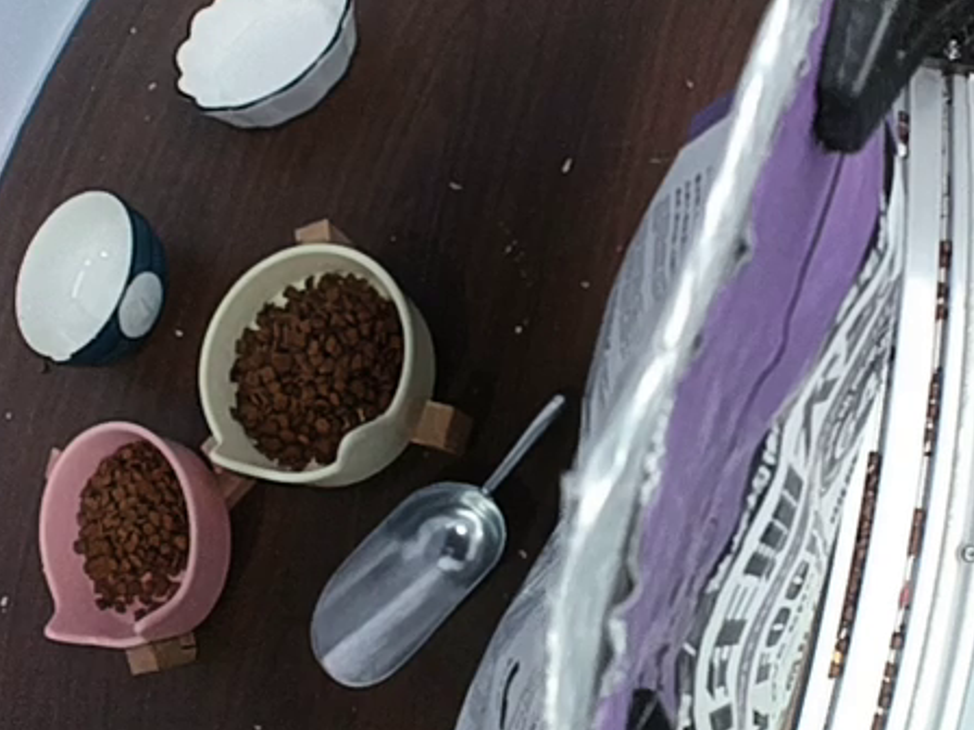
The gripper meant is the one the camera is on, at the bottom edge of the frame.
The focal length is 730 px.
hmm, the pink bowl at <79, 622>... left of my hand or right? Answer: Left, no doubt.
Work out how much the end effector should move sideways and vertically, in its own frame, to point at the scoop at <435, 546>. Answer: Go 8.4cm left and 14.7cm down.
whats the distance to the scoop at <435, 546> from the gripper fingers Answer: Around 27.2cm to the scoop at <435, 546>.
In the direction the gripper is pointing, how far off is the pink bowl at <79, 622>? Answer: Around 16.5cm forward.
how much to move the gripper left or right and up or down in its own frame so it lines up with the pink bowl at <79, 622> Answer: You'd move 29.8cm left and 19.0cm down.
